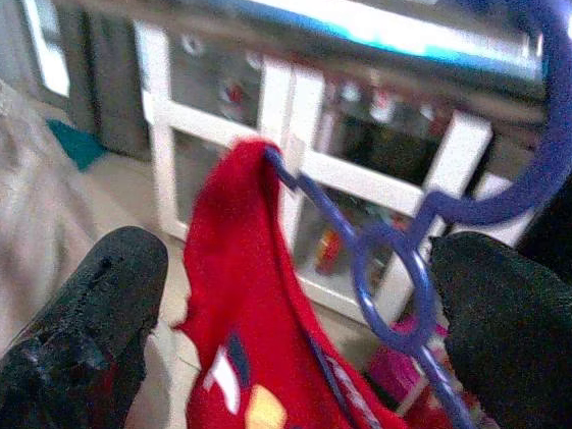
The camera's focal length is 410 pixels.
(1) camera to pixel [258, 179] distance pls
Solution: 245 mm
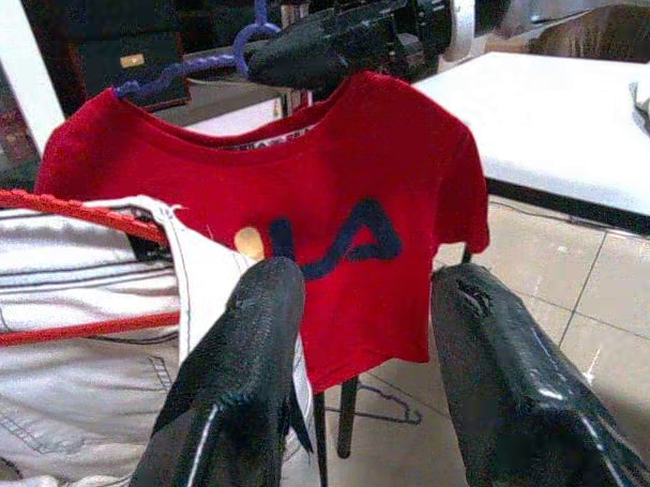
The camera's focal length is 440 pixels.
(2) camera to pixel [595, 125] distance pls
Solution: 520 mm
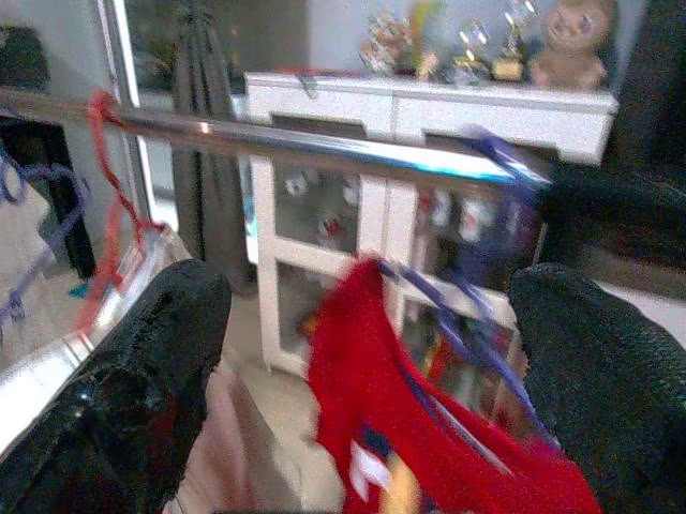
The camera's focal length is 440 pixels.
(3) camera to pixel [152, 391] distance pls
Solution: 67 mm
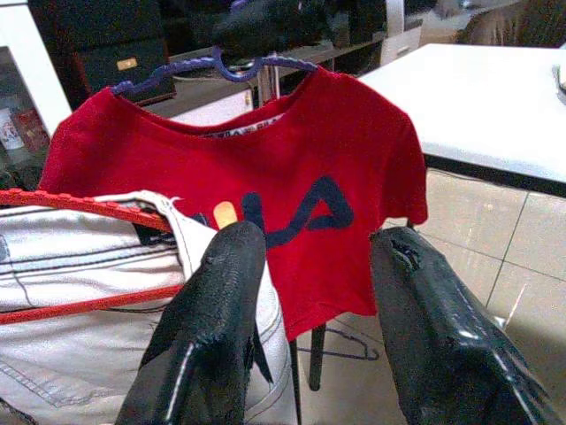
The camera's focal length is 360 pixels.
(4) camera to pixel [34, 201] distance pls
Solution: 159 mm
